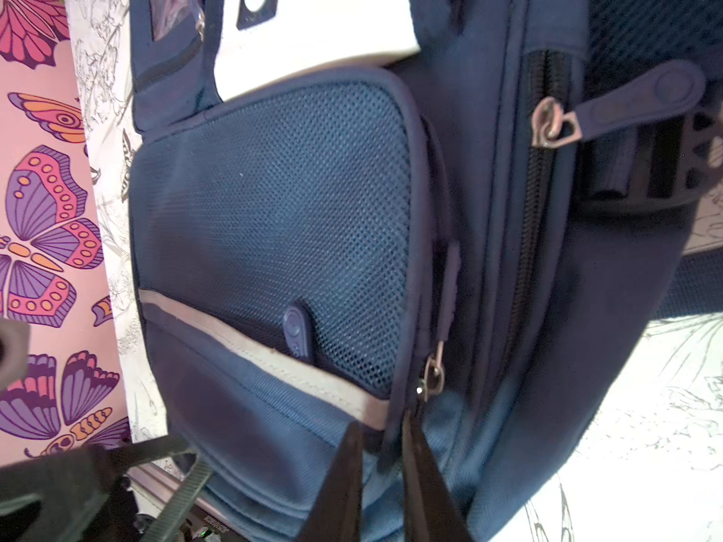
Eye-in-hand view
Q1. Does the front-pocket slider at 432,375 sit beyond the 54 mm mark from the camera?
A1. Yes

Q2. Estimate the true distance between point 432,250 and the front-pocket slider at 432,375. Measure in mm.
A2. 37

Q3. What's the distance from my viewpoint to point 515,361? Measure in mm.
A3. 109

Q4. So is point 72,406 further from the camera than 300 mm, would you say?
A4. Yes

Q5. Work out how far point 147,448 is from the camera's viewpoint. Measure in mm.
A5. 169

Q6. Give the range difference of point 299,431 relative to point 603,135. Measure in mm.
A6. 44

